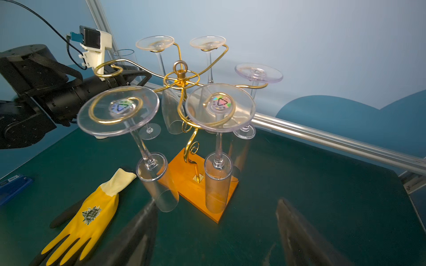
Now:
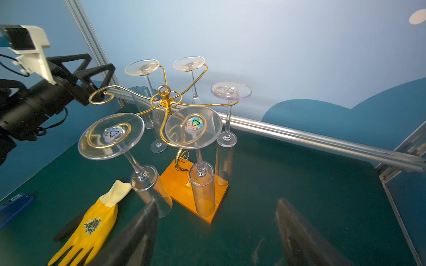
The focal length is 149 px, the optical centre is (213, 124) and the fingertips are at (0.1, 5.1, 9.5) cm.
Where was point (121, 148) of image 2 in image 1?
[129, 125]
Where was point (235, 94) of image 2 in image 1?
[263, 76]
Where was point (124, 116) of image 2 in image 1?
[135, 90]
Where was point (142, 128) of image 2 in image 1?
[156, 103]
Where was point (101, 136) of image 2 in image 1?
[107, 109]
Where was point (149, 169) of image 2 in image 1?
[158, 157]
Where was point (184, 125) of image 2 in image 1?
[207, 104]
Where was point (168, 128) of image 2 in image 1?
[188, 107]
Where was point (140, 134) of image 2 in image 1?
[153, 111]
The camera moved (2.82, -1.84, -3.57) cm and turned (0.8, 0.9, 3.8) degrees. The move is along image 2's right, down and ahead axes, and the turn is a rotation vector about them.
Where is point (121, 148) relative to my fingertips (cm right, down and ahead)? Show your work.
In image 1: (129, 125)
Lens distortion: small
With the camera's turn undone = (129, 125) rotated by (-0.8, -0.9, -3.8) degrees = (126, 133)
Shift in y = 133 - 148 = -15 px
Pixels from centre = 133 - 124 = 9 px
Depth = (focal length * move down - pixels from centre * move ahead) / shift = (149 * (-1.84) - 9 * (-3.57)) / (-15) = (-274.16 - (-32.13)) / (-15) = -242.03 / (-15) = 16.1 cm
Right of the camera = (x - centre x) * depth / focal length = (121 - 213) * 16.1 / 149 = -9.9 cm
Down from the camera = (y - centre y) * depth / focal length = (148 - 124) * 16.1 / 149 = 2.6 cm
From the fingertips = (right, down, depth) - fingertips = (-9.9, 2.6, 16.1) - (0.1, 5.1, 9.5) = (-10.0, -2.5, 6.6) cm
Between the fingers? no
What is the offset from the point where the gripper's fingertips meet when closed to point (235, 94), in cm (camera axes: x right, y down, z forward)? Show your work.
In image 1: (263, 76)
Lens distortion: small
With the camera's turn undone = (263, 76) rotated by (-0.8, -0.9, -3.8) degrees = (257, 75)
Shift in x = 257 - 235 = 22 px
Pixels from centre = 257 - 213 = 44 px
Depth = (focal length * move right - pixels from centre * move ahead) / shift = (149 * 2.82 - 44 * (-3.57)) / 22 = (420.18 - (-157.08)) / 22 = 577.26 / 22 = 26.2 cm
Right of the camera ≈ 3.8 cm
Down from the camera ≈ -4.8 cm
From the fingertips = (right, down, depth) - fingertips = (3.8, -4.8, 26.2) - (0.1, 5.1, 9.5) = (3.7, -9.9, 16.7) cm
Between the fingers? no
